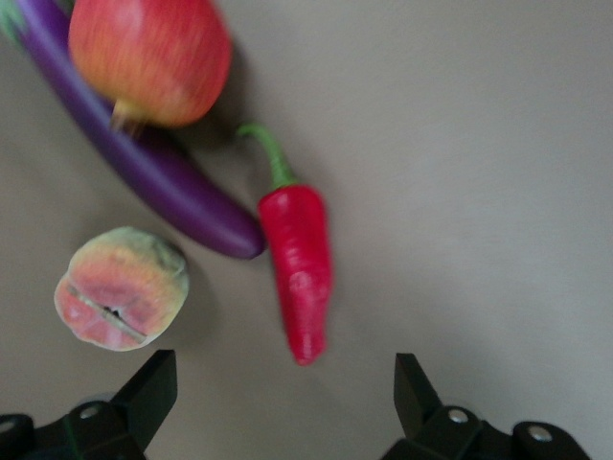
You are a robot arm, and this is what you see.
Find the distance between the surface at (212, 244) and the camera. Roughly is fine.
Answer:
around 24 centimetres
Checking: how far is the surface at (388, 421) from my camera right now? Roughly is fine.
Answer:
around 30 centimetres
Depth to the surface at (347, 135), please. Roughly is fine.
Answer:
around 24 centimetres
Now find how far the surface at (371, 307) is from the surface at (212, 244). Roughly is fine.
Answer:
around 12 centimetres
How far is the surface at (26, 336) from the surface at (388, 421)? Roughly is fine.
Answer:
around 31 centimetres
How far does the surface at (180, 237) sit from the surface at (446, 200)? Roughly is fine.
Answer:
around 19 centimetres
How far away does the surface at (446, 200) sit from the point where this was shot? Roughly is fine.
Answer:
around 25 centimetres
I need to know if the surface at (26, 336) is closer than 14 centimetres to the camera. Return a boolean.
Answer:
false
